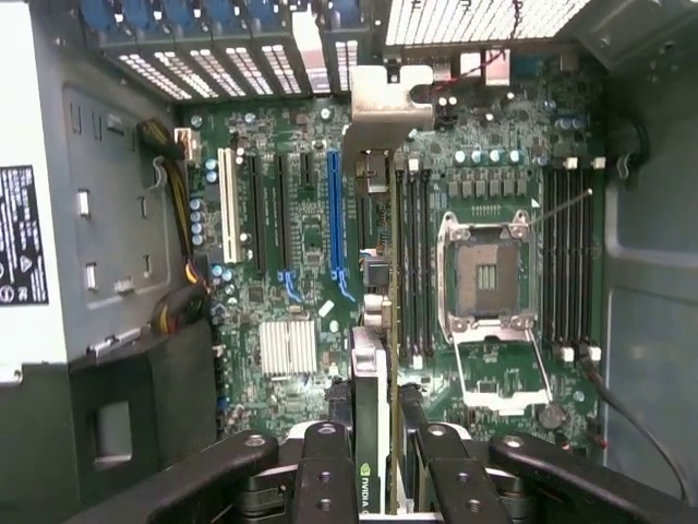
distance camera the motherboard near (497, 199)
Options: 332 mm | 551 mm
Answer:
332 mm
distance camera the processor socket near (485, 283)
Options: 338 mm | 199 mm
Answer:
338 mm
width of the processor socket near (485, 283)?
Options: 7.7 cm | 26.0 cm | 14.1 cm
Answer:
7.7 cm
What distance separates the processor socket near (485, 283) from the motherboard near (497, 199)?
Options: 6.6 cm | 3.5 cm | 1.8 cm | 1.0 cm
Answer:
6.6 cm
